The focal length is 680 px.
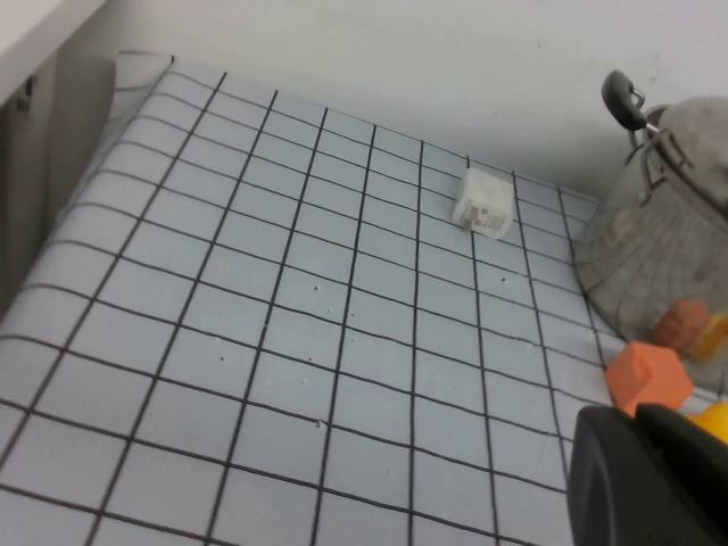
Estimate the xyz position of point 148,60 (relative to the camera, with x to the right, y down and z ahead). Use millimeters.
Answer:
(-195, -205, 639)

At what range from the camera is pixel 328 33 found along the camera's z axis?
0.633 m

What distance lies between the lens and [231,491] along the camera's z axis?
31.9 centimetres

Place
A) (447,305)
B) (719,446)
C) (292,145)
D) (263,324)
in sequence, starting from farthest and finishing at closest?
(292,145) → (447,305) → (263,324) → (719,446)

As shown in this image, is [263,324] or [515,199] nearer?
[263,324]

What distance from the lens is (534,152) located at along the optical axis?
27.32 inches

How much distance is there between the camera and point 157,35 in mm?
648

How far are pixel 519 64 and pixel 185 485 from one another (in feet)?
1.621

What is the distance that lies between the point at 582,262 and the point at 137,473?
38.4 centimetres

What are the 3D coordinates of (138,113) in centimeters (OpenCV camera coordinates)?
(-17.5, -13.4, 54.5)

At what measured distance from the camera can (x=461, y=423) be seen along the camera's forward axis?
40.1 centimetres

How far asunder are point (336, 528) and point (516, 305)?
0.249 metres

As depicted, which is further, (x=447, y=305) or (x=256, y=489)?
(x=447, y=305)

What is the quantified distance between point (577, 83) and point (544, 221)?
13.7cm

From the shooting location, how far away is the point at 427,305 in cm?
47.5

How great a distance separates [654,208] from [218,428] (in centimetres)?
33.0

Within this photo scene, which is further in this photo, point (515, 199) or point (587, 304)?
point (515, 199)

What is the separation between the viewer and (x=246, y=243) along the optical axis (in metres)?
0.459

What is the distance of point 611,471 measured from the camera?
8.7 cm

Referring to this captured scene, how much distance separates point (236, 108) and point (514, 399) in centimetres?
34.3

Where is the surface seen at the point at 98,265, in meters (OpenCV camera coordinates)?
(-0.153, -0.010, 0.404)

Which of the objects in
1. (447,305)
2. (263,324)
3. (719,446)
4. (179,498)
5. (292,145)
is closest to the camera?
(719,446)

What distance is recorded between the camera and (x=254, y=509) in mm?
316
